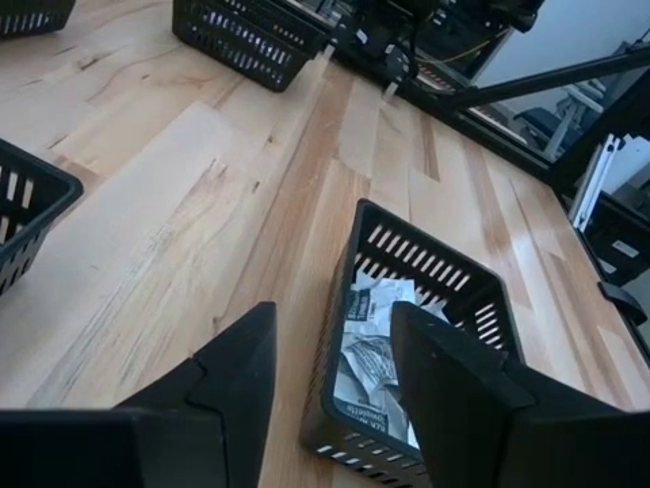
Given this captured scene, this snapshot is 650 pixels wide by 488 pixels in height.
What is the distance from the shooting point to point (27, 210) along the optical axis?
0.18 metres

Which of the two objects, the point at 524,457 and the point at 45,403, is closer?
the point at 524,457

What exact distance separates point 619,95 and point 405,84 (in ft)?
0.97

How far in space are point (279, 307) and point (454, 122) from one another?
0.53 meters

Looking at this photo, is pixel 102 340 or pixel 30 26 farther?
pixel 30 26

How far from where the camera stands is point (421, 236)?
0.930ft

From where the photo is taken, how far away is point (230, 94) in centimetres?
41.4

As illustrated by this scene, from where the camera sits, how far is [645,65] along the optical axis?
1.955 feet

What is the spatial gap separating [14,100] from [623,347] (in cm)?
55.7

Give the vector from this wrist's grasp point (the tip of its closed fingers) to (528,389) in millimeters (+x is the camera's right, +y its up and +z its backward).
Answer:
(27, -1, 45)

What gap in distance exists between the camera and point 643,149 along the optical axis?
329.2 centimetres

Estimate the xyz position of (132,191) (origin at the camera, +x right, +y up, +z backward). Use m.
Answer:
(-0.119, 0.032, -0.264)

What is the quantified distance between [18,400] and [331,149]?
13.34 inches

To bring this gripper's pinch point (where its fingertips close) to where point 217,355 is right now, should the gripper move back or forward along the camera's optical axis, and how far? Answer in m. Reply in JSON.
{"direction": "back", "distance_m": 0.036}

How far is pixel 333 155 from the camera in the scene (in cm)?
42.9

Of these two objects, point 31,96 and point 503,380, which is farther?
point 31,96

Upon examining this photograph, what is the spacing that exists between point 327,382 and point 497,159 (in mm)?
600

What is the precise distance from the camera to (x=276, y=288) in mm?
268

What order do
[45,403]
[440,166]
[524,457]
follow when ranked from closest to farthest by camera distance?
[524,457]
[45,403]
[440,166]

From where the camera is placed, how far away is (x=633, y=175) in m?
3.52

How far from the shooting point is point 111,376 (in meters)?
0.18

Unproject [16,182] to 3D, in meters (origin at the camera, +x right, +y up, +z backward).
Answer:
(-0.129, 0.026, -0.174)

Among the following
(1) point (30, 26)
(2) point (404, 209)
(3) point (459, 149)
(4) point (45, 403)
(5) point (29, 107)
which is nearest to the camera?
(4) point (45, 403)

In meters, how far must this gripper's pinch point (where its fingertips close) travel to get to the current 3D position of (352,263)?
0.13

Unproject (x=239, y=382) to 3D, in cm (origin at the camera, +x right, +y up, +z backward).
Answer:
(-1.3, -2.1, -6.5)

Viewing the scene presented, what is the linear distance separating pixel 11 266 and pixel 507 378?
17.5 cm

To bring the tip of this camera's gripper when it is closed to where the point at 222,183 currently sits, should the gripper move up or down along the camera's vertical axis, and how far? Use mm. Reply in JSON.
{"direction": "up", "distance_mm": 64}
